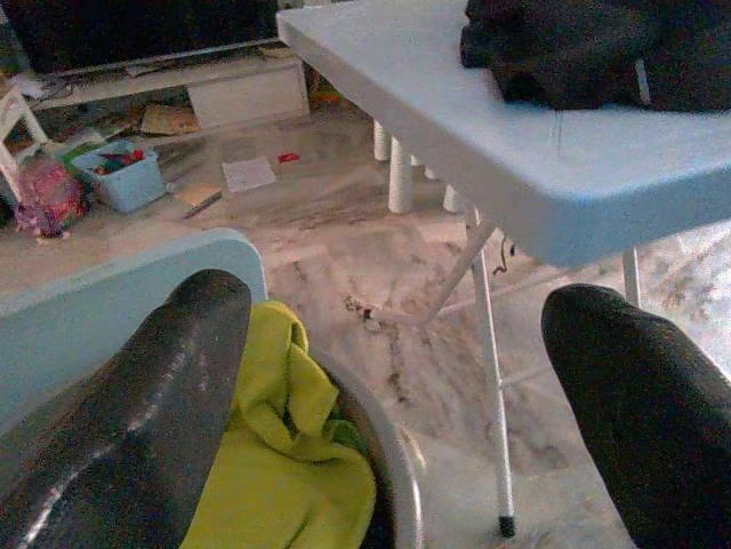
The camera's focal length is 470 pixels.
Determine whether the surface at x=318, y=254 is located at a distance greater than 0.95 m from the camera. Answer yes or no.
yes

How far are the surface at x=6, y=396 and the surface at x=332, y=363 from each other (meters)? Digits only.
0.243

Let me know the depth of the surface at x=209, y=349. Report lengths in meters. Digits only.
0.077

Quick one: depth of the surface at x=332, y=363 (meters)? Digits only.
0.346

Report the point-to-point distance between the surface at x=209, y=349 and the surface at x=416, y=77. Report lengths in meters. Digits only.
0.391

